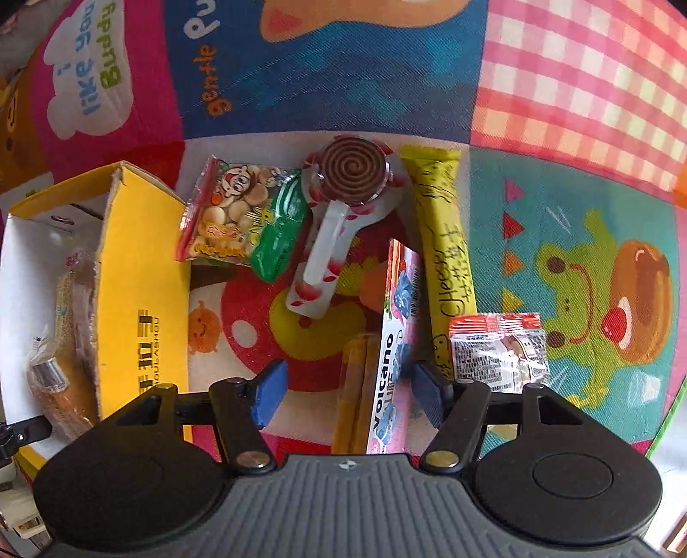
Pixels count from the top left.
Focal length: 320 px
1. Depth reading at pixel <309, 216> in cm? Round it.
Approx. 19 centimeters.
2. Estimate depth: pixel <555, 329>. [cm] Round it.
Approx. 16 centimeters.
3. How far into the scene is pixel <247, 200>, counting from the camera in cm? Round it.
Approx. 17 centimeters.
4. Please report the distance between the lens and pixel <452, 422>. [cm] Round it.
Approx. 7 centimeters.
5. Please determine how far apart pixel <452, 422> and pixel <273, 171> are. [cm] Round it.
Approx. 16 centimeters.
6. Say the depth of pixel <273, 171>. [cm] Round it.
Approx. 18 centimeters.
